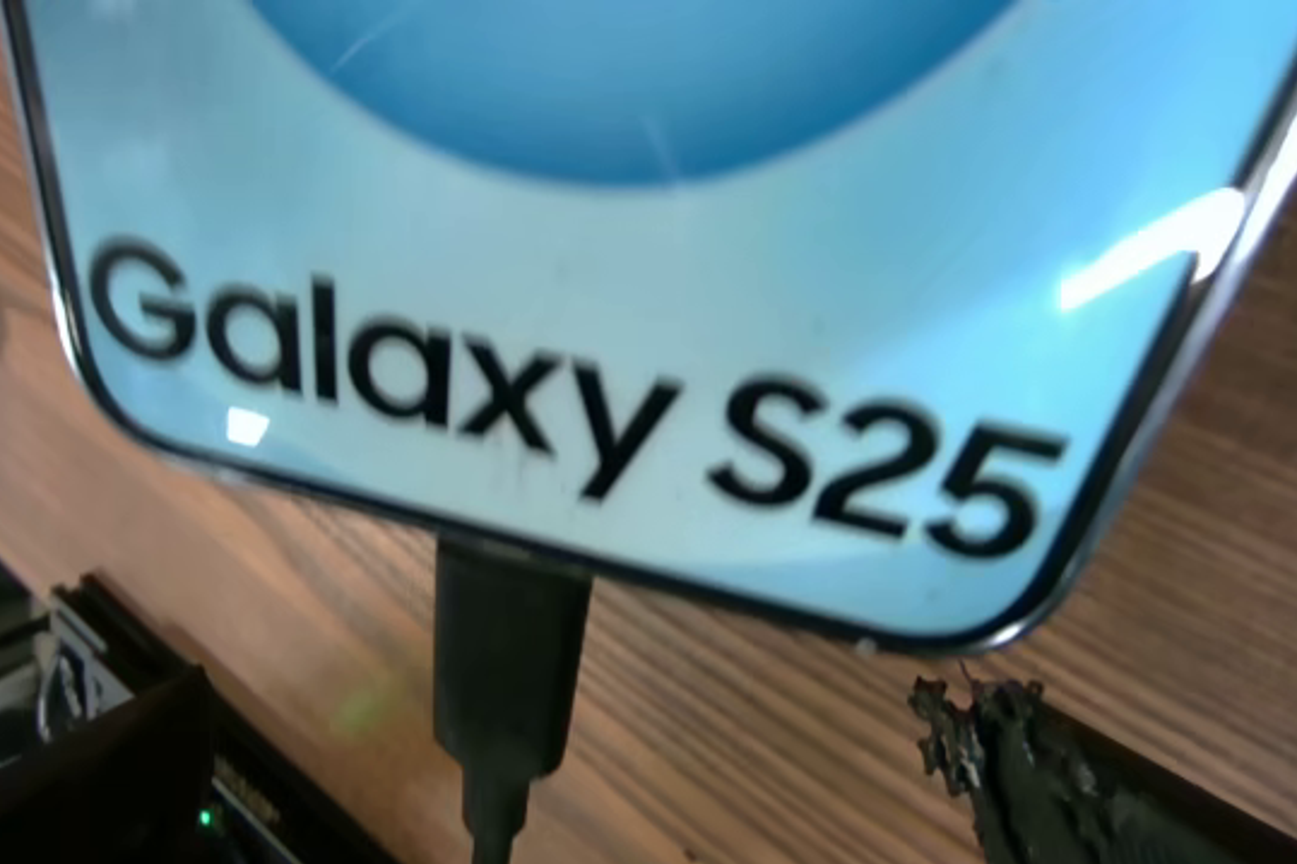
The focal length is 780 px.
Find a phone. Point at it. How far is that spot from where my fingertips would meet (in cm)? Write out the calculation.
Where the fingertips would meet: at (590, 718), depth ~ 9.5 cm
Phone: at (708, 297), depth ~ 4.3 cm
Forward = object depth - fingertip depth = 4.3 - 9.5 = -5.2 cm
Right of the fingertips ~ 0.7 cm
Down from the fingertips ~ -4.2 cm
Distance = sqrt(forward**2 + right**2 + down**2) = sqrt((-5.2)**2 + 0.7**2 + (-4.2)**2) = 6.7 cm
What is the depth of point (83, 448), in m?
0.348
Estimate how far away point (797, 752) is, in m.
0.189
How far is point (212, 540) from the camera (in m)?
0.310
